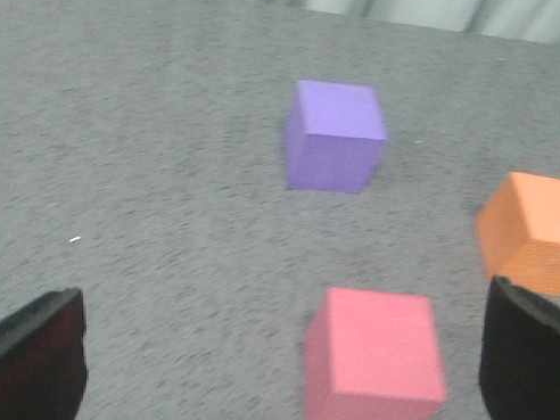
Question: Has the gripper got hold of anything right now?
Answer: No, its two dark fingers are apart and nothing is held between them.

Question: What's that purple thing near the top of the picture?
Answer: A cube-shaped block

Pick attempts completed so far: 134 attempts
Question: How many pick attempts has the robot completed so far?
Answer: 134 attempts

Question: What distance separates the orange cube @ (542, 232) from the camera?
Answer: Estimated at 373 millimeters.

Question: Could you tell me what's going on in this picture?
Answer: Three colourful blocks, one purple, one orange and one pinkish red, sit on a speckled grey surface with two dark gripper fingers at the edges of the view.

